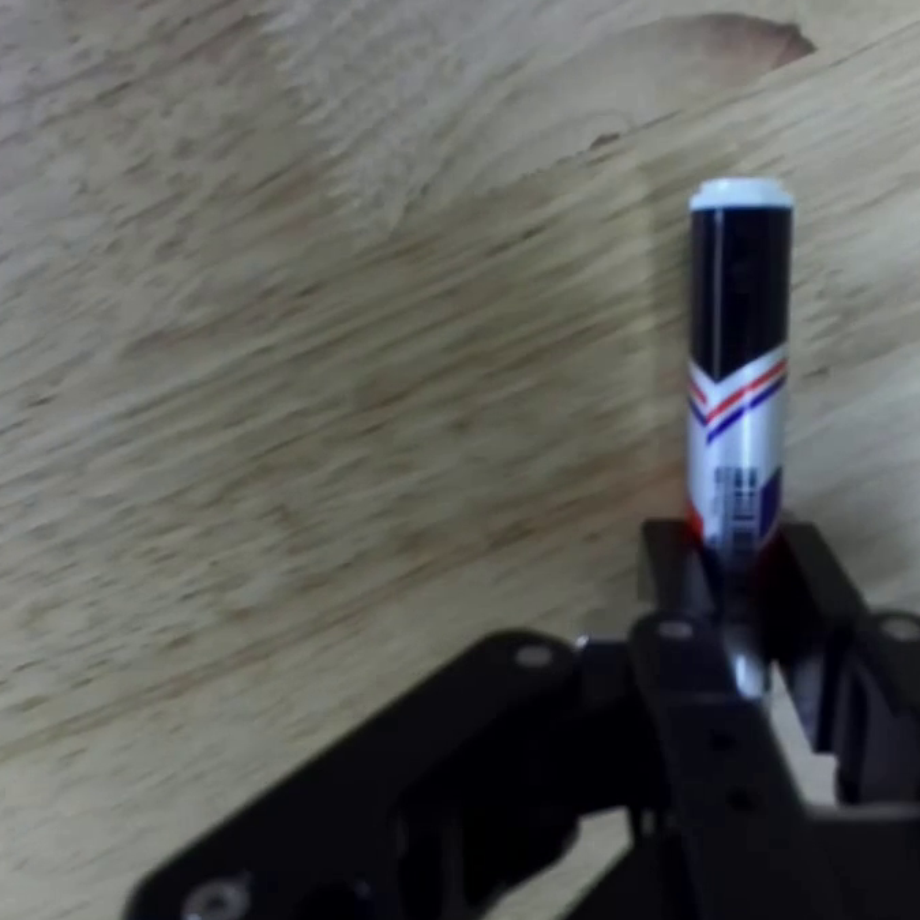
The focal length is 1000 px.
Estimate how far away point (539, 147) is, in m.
0.169
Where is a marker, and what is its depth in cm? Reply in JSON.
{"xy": [742, 206], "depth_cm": 15.1}
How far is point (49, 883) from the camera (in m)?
0.186
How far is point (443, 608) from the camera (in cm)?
17.9
